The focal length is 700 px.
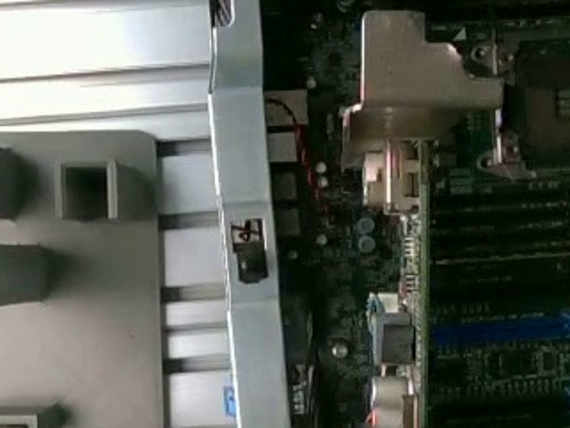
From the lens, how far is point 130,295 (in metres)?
0.390

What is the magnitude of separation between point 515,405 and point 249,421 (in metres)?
0.197

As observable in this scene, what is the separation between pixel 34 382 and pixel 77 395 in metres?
0.024

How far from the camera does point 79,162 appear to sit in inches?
14.06

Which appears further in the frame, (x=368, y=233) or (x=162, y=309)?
(x=162, y=309)

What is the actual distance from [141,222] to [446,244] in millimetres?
165

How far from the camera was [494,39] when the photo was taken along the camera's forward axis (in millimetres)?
363

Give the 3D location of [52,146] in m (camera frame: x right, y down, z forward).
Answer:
(-0.125, -0.035, 0.397)

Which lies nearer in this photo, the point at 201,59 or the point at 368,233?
the point at 368,233

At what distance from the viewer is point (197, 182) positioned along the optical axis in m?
0.395

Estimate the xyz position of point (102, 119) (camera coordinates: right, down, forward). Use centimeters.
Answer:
(-9.9, -5.0, 40.1)

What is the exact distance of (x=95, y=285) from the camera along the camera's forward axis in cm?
39.2

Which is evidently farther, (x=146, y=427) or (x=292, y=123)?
(x=146, y=427)

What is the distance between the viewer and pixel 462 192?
0.364 metres

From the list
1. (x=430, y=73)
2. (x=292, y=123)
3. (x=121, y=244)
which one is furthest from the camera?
(x=121, y=244)

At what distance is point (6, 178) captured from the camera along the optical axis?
386mm

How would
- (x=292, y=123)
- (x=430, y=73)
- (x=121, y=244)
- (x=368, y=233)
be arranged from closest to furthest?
(x=430, y=73)
(x=292, y=123)
(x=368, y=233)
(x=121, y=244)

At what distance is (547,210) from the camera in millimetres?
359

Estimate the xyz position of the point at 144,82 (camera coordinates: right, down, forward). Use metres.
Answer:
(-0.075, -0.070, 0.400)

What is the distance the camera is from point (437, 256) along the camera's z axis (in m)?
0.358

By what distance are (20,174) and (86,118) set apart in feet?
0.154

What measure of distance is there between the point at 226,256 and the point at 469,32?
0.214 meters

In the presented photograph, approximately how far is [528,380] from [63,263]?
26.1cm
